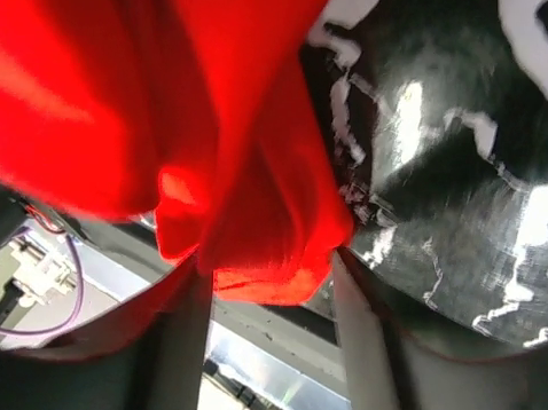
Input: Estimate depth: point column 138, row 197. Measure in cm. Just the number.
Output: 8.5
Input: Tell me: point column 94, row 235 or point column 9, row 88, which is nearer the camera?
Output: point column 9, row 88
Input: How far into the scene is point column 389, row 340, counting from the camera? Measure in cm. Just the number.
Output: 7.8
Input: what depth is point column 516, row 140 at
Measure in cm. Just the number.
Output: 8.5
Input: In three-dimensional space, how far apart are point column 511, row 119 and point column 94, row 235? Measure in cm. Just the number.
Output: 41.7
